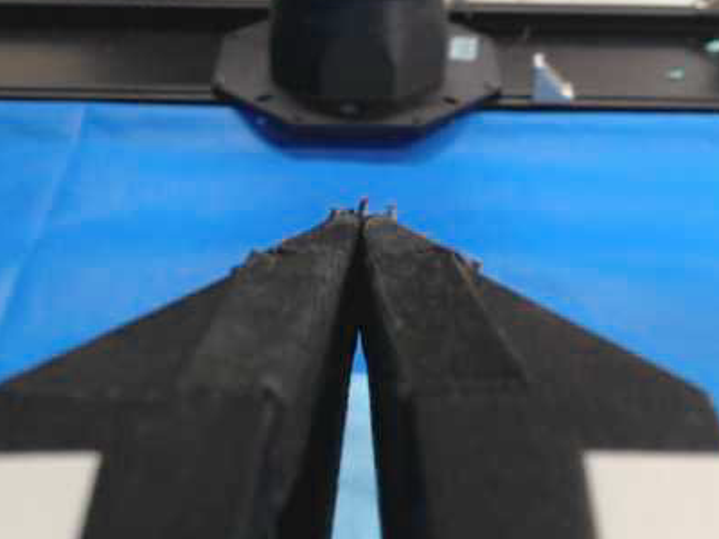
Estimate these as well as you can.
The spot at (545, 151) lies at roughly 793 millimetres from the camera.
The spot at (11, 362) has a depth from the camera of 595 millimetres.
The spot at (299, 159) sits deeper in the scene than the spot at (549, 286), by 125 millimetres.
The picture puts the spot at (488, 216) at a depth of 721 millimetres.
